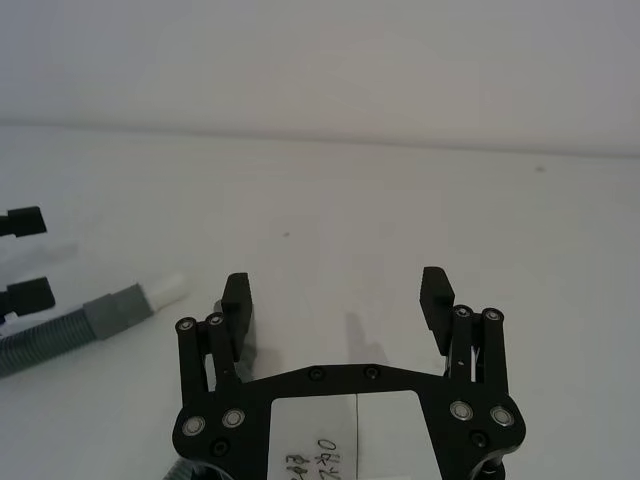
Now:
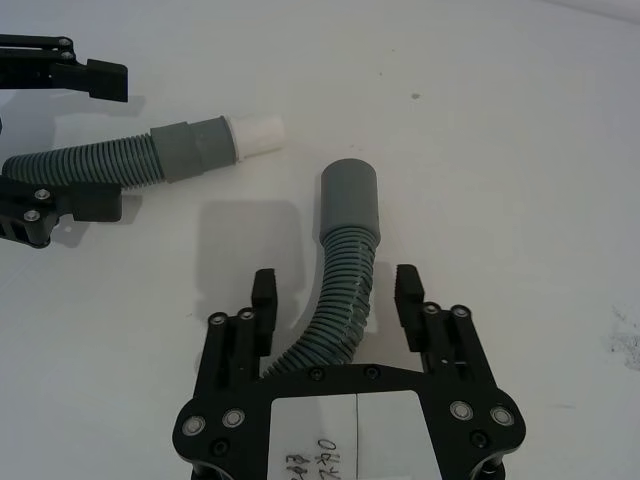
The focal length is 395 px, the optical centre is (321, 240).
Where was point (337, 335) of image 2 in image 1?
hidden
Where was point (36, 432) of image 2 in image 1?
out of view
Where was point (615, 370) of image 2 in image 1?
hidden
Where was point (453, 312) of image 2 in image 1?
on the gripper
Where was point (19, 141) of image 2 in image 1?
out of view
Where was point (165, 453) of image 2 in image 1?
out of view
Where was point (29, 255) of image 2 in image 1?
out of view
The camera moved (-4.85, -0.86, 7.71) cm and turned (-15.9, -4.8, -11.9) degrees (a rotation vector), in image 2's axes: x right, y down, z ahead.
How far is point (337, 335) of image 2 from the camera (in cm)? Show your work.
Match in image 1: hidden, so can't triangulate
Estimated depth ≈ 14.6 cm
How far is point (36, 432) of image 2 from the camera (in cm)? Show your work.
Match in image 1: out of view, so can't triangulate
Estimated depth ≈ 13.2 cm
